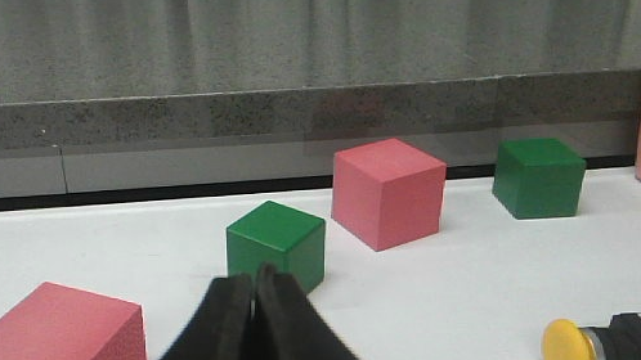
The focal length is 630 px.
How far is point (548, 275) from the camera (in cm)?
43.8
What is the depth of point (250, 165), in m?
0.547
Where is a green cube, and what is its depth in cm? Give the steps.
Location: (538, 174)
Edges: (539, 139), (539, 217)
Span in the image = 217 − 139 = 78 px
True span ≈ 6.4 cm
Distance = focal length × true span ÷ span in the image = 630 × 6.4 ÷ 78 = 51.7 cm
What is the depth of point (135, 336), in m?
0.323
